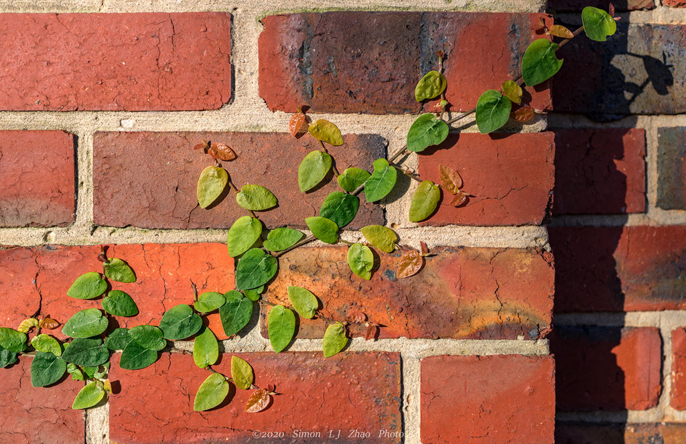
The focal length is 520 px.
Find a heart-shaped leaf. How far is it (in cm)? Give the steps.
Position in the image: (211, 185)
Edge pixels: (200, 207), (220, 167)
Span in the image = √((220 − 200)² + (207 − 167)²) = 45 px
Physical span ≈ 3.1 cm
Depth = focal length × physical span ÷ span in the image = 520 × 3.1 ÷ 45 = 35.8 cm
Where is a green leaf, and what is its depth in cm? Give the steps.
Position in the image: (540, 61)
Edge pixels: (529, 86), (549, 40)
Span in the image = √((549 − 529)² + (86 − 40)²) = 50 px
Physical span ≈ 3.4 cm
Depth = focal length × physical span ÷ span in the image = 520 × 3.4 ÷ 50 = 35.4 cm
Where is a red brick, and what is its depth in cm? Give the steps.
Position in the image: (427, 294)
Edge pixels: (268, 287), (552, 296)
Span in the image = √((552 − 268)² + (296 − 287)²) = 284 px
Physical span ≈ 19.9 cm
Depth = focal length × physical span ÷ span in the image = 520 × 19.9 ÷ 284 = 36.4 cm
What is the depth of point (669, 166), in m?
0.431
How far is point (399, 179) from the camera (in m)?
0.366
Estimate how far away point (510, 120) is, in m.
0.362
